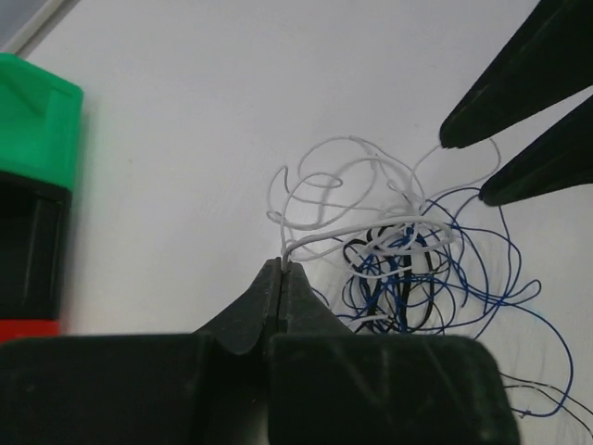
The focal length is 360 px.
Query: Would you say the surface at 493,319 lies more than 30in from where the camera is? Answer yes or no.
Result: no
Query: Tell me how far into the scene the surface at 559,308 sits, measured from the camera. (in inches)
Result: about 13.0in
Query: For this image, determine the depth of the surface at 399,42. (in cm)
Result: about 44.9cm
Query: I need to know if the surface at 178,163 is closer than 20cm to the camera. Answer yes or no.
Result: no
